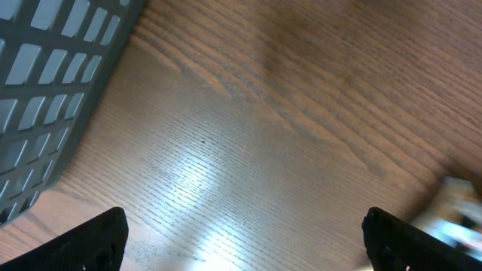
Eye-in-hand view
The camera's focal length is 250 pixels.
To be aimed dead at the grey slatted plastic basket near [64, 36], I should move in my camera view up.
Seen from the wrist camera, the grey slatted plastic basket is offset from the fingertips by one hundred thirteen millimetres left.
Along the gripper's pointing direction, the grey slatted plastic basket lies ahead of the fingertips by ninety-five millimetres.
